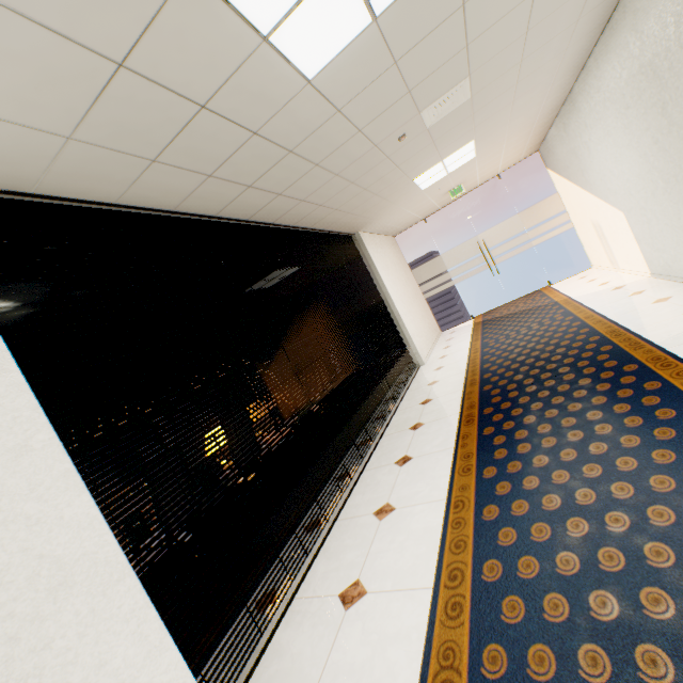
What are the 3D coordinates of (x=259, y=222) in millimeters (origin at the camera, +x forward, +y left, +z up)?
(3986, 953, 1389)

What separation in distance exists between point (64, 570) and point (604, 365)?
13.7 ft

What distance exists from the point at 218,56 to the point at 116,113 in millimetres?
595

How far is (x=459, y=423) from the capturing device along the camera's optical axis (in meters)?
3.63

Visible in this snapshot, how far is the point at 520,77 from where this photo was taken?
3.68 metres

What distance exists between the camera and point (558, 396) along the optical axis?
3158 mm

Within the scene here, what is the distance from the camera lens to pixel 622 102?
386cm

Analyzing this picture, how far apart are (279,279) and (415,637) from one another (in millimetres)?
3361

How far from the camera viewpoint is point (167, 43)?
5.04ft

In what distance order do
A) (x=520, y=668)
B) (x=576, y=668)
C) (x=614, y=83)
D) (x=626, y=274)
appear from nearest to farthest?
(x=576, y=668), (x=520, y=668), (x=614, y=83), (x=626, y=274)

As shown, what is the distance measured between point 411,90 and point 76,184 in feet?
8.57

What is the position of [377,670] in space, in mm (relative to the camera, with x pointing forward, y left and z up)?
(1604, -168, -1546)

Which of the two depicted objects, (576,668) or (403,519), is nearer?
(576,668)

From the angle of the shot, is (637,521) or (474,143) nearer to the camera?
(637,521)

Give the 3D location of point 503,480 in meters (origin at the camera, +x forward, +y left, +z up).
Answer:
(2.42, -1.15, -0.99)

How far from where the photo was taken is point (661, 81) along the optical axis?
10.3ft

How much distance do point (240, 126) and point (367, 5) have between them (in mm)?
1000

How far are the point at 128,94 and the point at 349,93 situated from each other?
1.51 meters

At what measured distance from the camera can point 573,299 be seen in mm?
6121

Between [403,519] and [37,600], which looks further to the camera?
[403,519]

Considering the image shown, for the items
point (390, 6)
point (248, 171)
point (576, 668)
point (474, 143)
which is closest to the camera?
point (576, 668)

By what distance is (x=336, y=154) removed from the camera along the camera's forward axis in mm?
3312

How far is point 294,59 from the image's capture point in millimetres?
1968
